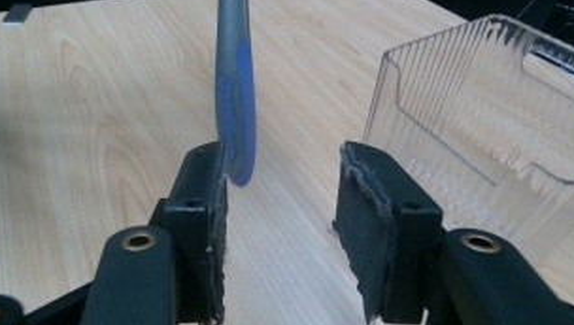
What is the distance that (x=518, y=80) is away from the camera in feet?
0.845

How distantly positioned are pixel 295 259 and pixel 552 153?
0.159m

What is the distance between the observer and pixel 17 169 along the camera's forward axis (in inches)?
10.55

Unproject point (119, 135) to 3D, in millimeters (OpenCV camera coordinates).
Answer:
(-130, -21, 307)

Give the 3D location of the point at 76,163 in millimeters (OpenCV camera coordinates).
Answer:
(-151, 1, 279)

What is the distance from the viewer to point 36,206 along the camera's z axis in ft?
0.810

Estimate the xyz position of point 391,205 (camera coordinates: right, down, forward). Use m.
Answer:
(0.019, 0.008, 0.080)

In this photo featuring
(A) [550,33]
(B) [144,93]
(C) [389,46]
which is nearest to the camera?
(B) [144,93]

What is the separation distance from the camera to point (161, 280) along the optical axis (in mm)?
60

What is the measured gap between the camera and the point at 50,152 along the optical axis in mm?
284

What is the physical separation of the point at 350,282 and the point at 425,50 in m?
0.139

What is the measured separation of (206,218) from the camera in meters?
0.073

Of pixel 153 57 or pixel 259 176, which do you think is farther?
pixel 153 57

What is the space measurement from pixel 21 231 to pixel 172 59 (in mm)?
225

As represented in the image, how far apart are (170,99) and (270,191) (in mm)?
133

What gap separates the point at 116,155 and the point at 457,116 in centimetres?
24.4

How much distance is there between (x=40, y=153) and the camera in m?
0.281

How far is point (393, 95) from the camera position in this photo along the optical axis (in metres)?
0.224

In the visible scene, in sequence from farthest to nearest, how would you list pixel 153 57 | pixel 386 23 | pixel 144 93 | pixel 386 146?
pixel 386 23 → pixel 153 57 → pixel 144 93 → pixel 386 146

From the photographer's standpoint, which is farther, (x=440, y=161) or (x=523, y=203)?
(x=440, y=161)

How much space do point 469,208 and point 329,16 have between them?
1.237ft

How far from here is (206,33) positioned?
44.9 cm

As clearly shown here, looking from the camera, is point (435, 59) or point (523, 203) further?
point (435, 59)
